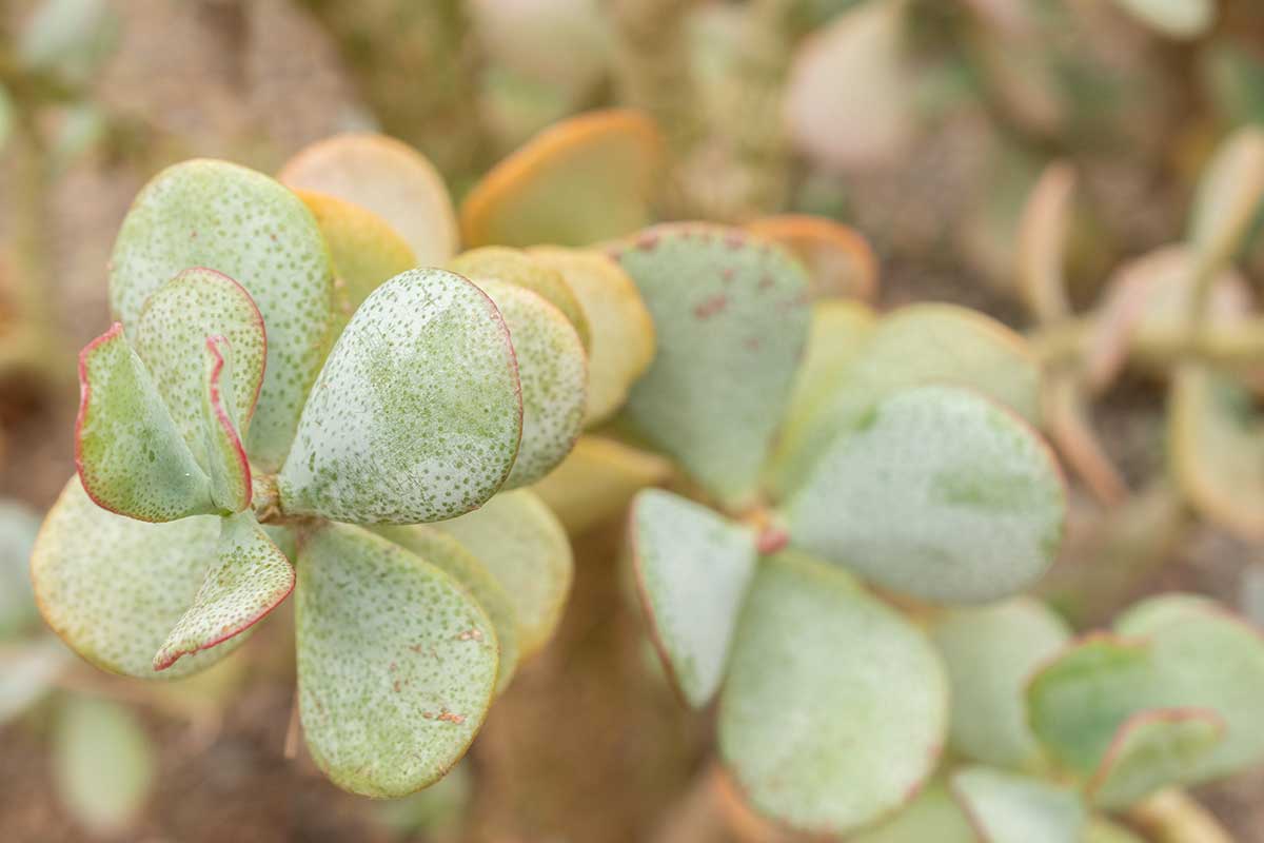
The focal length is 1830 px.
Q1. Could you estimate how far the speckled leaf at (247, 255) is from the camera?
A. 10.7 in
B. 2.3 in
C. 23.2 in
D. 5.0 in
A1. A

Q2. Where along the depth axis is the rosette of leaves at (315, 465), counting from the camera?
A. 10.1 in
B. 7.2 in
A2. A

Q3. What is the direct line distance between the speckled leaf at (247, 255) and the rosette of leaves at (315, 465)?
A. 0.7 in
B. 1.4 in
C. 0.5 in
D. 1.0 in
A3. B

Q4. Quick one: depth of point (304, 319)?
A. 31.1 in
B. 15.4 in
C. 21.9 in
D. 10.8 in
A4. D

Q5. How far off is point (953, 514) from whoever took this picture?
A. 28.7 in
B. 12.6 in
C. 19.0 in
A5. B

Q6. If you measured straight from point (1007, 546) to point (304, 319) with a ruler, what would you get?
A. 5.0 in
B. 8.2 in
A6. A

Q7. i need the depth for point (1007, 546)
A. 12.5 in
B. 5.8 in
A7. A

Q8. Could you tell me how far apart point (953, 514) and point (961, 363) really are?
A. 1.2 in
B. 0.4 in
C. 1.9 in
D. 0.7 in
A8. C

